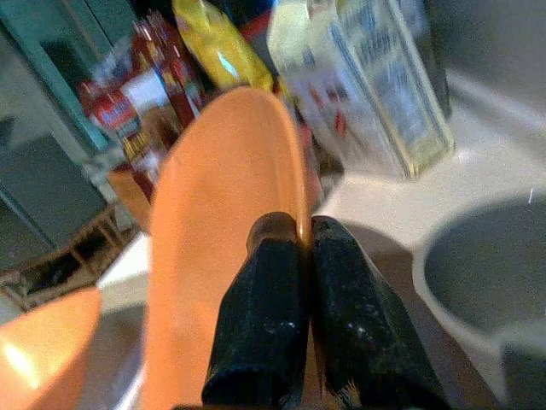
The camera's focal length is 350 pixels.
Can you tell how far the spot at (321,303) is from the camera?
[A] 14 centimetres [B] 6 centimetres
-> B
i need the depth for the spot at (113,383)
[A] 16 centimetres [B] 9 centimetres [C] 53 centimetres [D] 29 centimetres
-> D
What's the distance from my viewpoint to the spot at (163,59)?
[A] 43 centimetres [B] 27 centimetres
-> A
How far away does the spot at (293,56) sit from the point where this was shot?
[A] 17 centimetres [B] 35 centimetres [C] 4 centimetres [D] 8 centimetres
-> B
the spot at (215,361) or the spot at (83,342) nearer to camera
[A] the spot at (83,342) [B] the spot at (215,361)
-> B
